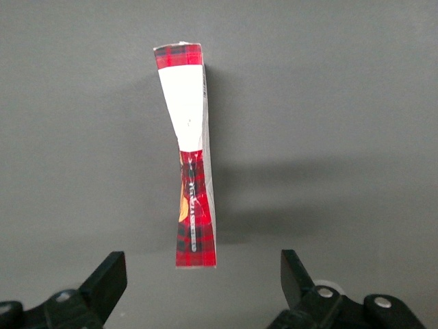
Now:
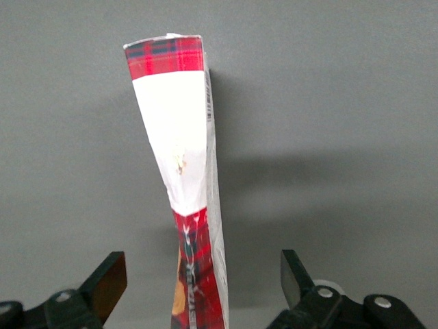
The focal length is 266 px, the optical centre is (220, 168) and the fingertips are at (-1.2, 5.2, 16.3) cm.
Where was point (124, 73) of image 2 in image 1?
[142, 65]
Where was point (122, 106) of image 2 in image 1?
[141, 90]
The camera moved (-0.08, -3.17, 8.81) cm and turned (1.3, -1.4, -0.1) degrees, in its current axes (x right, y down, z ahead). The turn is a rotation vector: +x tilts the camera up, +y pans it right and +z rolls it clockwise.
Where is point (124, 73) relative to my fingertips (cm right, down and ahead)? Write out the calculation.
Match in image 1: (142, 65)
Lens distortion: small
Without the rotation = (142, 65) rotated by (-1.3, 1.4, 0.1) degrees = (150, 72)
Parallax in x = 150 − 124 = 26 px
Pixels from centre = 150 − 220 = -70 px
Depth = (focal length × move right − pixels from centre × move ahead) / parallax = (266 × (-0.08) − (-70) × 8.81) / 26 = (-21.28 − (-616.7)) / 26 = 595.42 / 26 = 22.9 cm
Right of the camera = (x − centre x) × depth / focal length = (124 − 220) × 22.9 / 266 = -8.3 cm
Down from the camera = (y − centre y) × depth / focal length = (73 − 168) × 22.9 / 266 = -8.2 cm
From the fingertips = (right, down, depth) − fingertips = (-8.3, -8.2, 22.9) − (-1.2, 5.2, 16.3) = (-7.1, -13.4, 6.6) cm
Would the fingertips close on that exact spot? no
